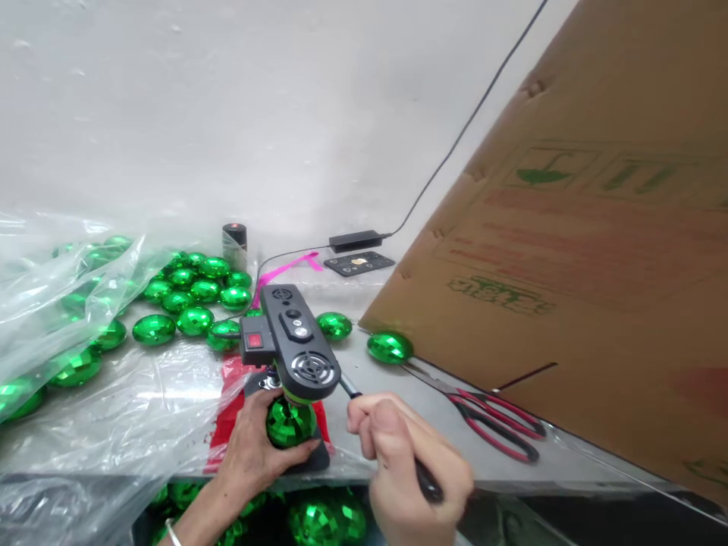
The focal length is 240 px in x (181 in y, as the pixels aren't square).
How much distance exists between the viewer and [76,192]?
372mm

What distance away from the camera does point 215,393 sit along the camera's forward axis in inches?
12.57

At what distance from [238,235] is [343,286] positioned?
0.29 metres

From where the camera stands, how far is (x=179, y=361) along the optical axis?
34.0 centimetres

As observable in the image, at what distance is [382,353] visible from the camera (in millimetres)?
480

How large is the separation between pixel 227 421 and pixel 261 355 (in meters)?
0.23

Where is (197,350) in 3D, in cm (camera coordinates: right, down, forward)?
(-29.9, 20.0, 37.4)

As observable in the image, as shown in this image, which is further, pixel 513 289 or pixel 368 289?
pixel 368 289

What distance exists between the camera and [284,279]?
470mm

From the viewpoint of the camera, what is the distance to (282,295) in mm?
270

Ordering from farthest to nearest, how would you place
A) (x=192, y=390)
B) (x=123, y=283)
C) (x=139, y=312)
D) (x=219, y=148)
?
1. (x=219, y=148)
2. (x=139, y=312)
3. (x=192, y=390)
4. (x=123, y=283)

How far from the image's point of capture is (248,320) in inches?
9.06

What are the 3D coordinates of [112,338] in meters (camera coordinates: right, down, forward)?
(-0.433, 0.163, 0.294)

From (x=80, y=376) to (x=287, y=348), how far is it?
0.36 m

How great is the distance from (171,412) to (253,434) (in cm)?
15.4

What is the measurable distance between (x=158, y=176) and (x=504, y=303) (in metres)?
0.77

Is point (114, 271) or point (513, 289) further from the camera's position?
point (513, 289)

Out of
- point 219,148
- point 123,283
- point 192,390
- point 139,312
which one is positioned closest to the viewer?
point 123,283

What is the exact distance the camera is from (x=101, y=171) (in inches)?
15.23

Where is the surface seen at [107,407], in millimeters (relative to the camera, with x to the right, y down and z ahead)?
(-362, 274, 238)

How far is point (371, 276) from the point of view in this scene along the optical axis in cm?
58.9

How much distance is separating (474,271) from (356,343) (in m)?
0.28

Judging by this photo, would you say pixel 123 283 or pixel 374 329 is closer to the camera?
pixel 123 283
